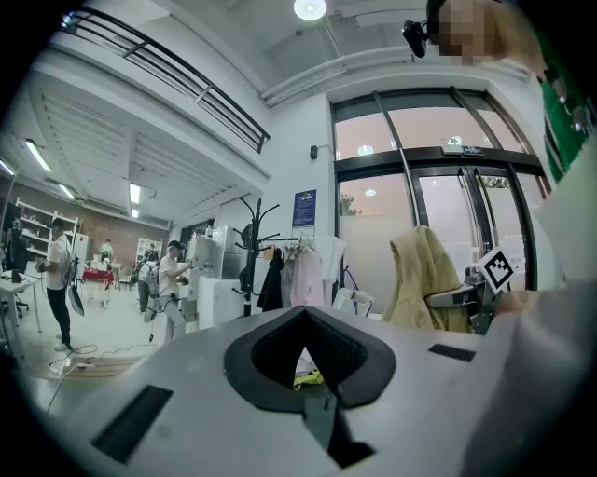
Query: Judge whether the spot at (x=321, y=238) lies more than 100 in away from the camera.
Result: No
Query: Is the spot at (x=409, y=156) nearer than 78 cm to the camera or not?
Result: No
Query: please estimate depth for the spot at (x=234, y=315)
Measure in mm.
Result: 1555 mm
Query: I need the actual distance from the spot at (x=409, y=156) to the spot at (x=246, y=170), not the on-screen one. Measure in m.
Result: 2.161 m
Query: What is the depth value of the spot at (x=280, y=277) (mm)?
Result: 1382 mm
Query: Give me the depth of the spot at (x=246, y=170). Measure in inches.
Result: 70.7 in
